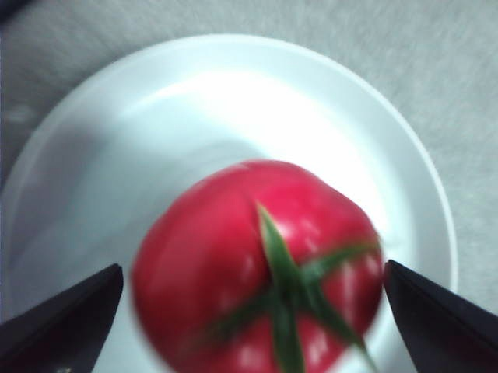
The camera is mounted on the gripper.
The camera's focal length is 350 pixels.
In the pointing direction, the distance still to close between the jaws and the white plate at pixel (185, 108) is 6.1 cm.
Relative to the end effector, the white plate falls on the left.
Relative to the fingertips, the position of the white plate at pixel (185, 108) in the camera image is higher.
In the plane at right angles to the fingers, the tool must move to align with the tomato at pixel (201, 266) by 1.5 cm to the left and 1.8 cm up.
